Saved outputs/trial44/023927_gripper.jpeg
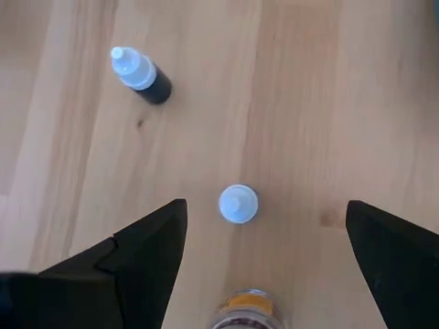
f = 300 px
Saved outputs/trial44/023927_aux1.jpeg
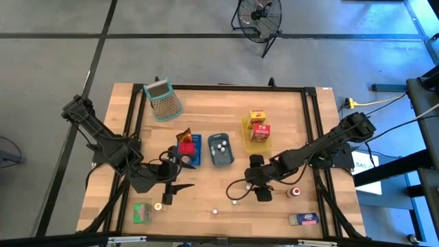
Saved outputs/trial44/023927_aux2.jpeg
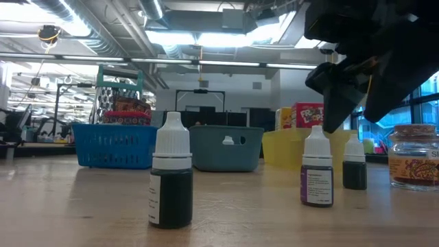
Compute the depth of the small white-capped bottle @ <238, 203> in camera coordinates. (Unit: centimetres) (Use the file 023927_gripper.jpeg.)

12.7 cm

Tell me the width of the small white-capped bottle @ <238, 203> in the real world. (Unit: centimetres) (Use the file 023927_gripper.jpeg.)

1.8 cm

